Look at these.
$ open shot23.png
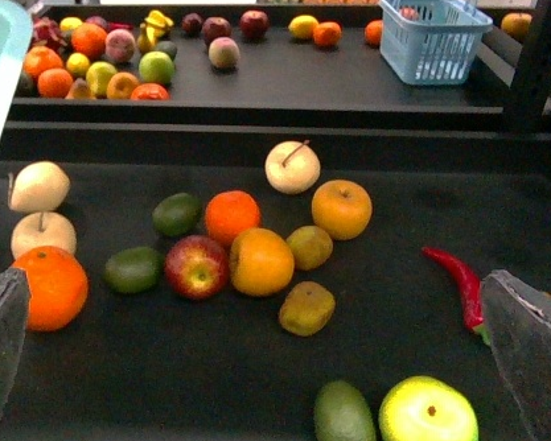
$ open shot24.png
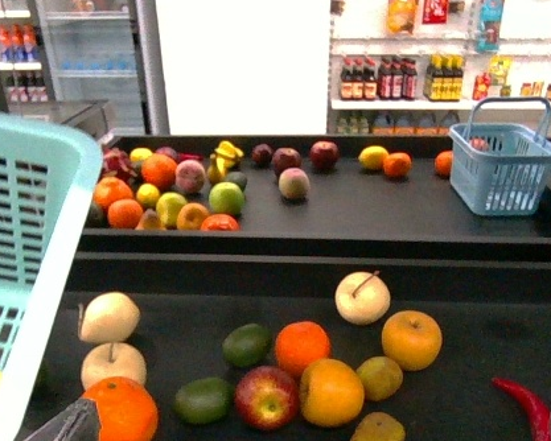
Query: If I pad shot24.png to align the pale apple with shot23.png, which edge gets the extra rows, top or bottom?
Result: Bottom.
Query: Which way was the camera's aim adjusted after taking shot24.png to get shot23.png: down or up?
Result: Down.
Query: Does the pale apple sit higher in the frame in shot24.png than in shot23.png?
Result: No.
